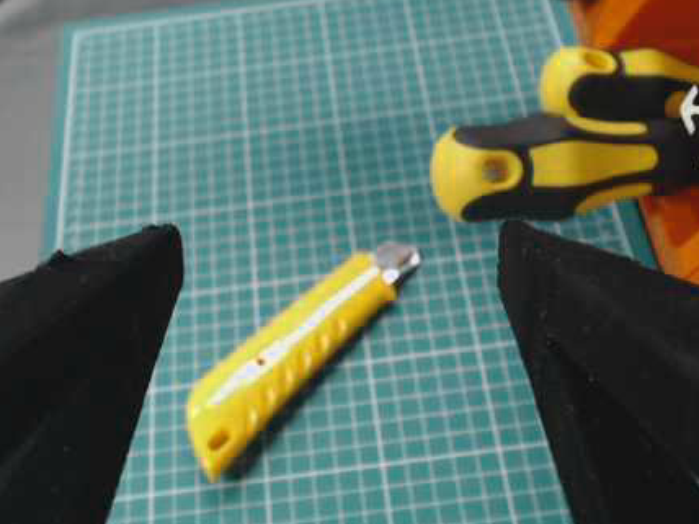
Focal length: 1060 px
Q: Would you mind estimating how wide the cutter @ x=301, y=351 is (mm)?
A: That'd be about 33mm.
